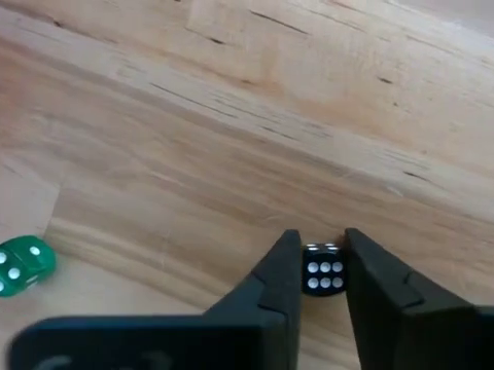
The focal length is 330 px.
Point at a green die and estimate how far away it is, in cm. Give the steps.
Position in the image: (16, 264)
Opposite edges: (3, 243), (27, 286)
Size in the image = sqrt((27 - 3)^2 + (286 - 243)^2) = 49 px
Real size ≈ 1.5 cm
Depth = focal length * real size / size in the image = 330 * 1.5 / 49 = 10.1 cm
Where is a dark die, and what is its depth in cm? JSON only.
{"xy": [322, 272], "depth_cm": 9.9}
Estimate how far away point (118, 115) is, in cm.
10.4
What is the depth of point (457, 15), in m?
0.108
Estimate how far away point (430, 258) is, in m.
0.111
